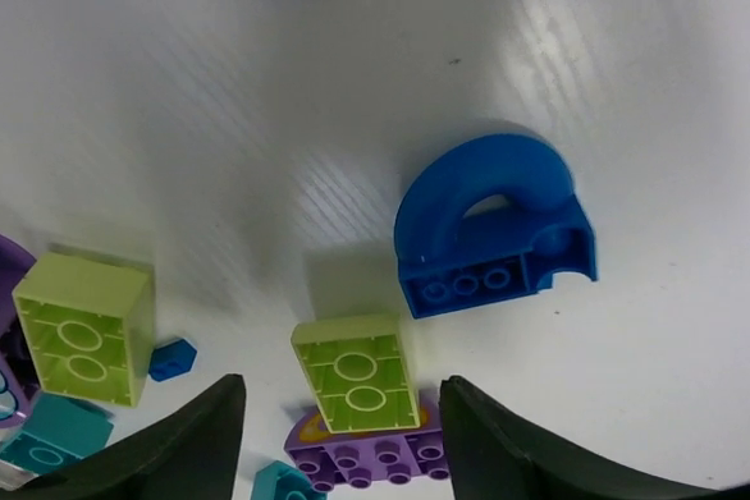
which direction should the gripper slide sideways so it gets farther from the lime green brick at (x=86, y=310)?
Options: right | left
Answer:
right
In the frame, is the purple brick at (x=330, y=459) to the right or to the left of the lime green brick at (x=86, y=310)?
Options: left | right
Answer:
right
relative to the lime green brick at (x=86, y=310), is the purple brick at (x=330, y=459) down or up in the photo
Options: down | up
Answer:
down
